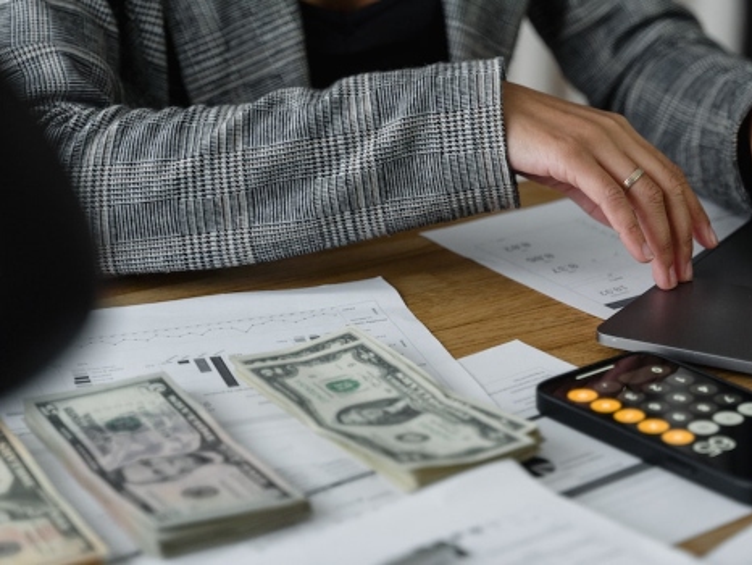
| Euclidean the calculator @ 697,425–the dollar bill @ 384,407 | 0.136 meters |
